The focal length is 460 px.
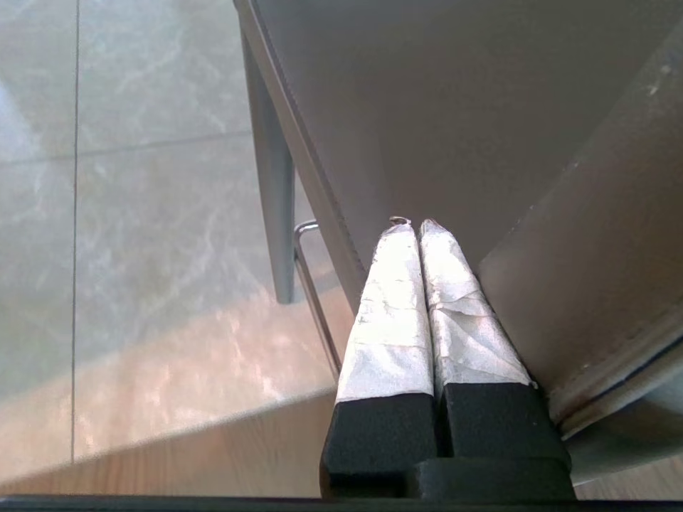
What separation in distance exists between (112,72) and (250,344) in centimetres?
78.4

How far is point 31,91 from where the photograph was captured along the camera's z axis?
1.069 meters

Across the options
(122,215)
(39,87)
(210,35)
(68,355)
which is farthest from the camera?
(210,35)

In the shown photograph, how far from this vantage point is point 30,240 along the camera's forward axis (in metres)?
0.858

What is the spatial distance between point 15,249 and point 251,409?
506 mm

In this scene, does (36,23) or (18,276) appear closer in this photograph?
(18,276)

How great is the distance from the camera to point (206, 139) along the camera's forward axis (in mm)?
1051

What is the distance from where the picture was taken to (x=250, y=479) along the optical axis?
0.671 metres

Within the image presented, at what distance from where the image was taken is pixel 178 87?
1.137 m

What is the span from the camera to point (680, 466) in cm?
70.6

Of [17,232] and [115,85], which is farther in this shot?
[115,85]

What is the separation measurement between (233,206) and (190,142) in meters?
0.206

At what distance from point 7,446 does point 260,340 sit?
1.207 ft

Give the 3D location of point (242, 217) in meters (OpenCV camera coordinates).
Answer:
(-0.193, -0.075, 0.937)

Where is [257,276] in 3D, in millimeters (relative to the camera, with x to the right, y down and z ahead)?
(-151, 38, 865)

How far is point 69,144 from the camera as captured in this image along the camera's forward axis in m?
0.996

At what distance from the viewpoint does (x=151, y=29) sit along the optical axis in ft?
4.114

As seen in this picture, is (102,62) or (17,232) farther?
(102,62)

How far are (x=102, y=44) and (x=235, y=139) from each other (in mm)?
461

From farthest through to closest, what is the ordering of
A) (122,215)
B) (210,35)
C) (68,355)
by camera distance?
1. (210,35)
2. (122,215)
3. (68,355)

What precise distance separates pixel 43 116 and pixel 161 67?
28.9cm

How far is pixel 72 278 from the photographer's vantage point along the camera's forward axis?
0.823 m

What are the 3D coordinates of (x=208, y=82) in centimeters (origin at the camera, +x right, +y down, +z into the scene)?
(-32.2, -42.5, 116.2)
